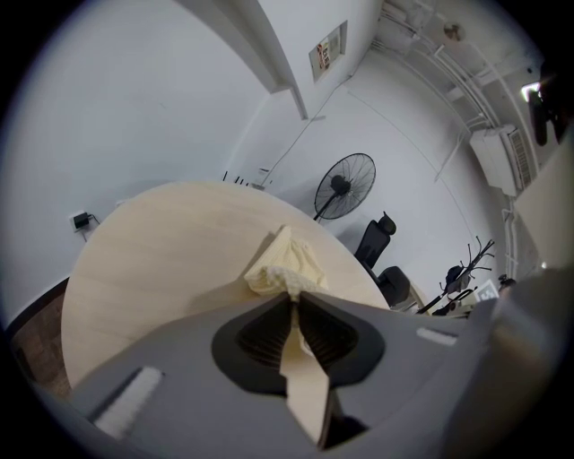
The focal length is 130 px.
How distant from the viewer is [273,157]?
1415mm

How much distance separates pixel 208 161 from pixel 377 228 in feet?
5.197

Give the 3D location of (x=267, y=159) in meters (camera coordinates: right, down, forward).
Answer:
(-0.247, -0.740, 1.355)

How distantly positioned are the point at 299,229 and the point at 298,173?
1258 millimetres

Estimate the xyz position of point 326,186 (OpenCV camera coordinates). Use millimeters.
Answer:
(329, -369, 1174)

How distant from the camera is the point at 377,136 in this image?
49.76 inches

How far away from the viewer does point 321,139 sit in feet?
4.695

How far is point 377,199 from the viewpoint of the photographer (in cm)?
151.0

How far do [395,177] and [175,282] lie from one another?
2019mm

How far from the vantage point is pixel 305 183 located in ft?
5.429

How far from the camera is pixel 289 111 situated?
101.6 cm

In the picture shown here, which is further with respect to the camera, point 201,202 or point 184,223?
point 201,202

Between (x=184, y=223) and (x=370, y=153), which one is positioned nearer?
(x=184, y=223)

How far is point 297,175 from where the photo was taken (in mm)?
1640

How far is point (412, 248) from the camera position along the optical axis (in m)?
1.558

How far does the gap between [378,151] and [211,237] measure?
1.867m

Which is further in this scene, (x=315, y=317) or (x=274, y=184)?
(x=274, y=184)
